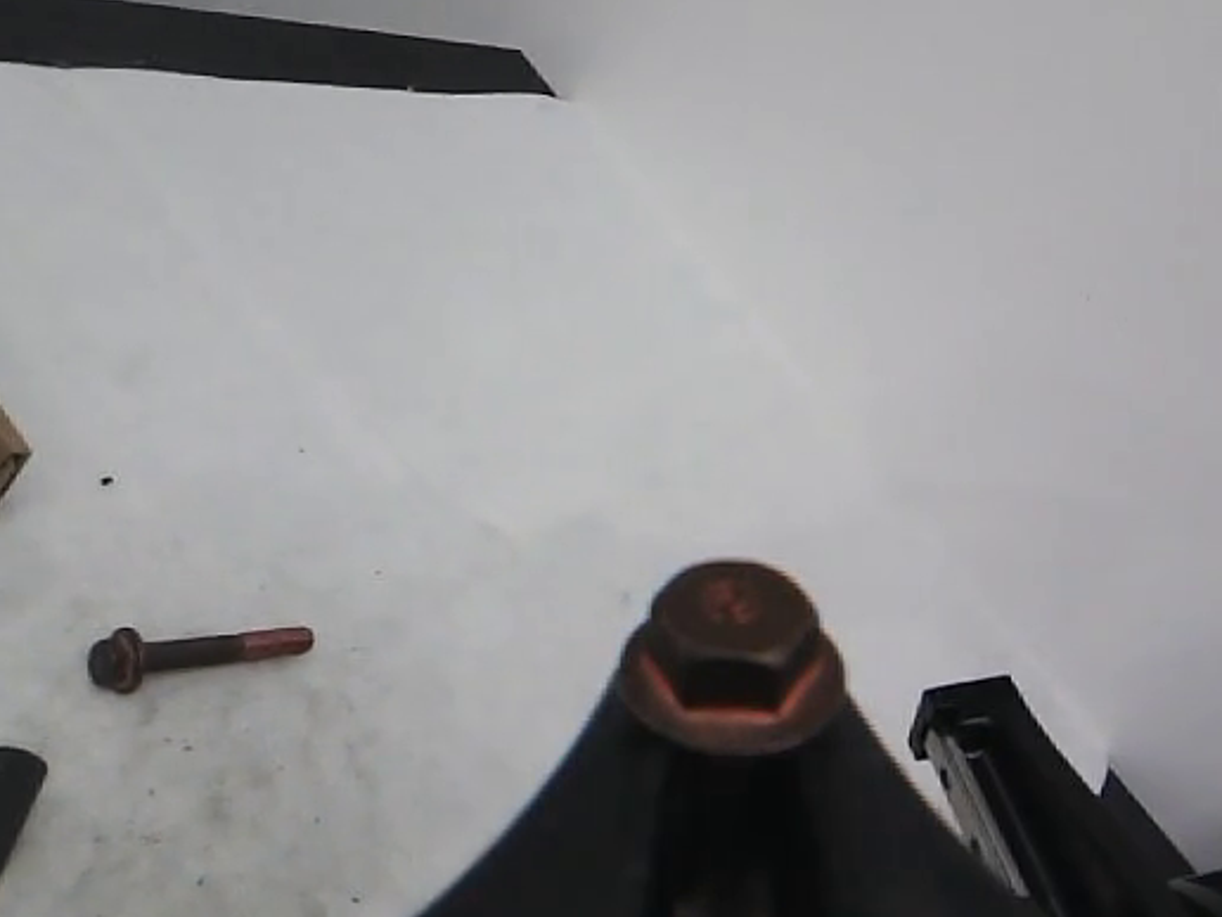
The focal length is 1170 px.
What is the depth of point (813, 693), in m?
0.101
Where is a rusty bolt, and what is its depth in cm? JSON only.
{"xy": [728, 669], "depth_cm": 9.5}
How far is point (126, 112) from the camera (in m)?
0.545
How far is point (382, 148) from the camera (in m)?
0.668
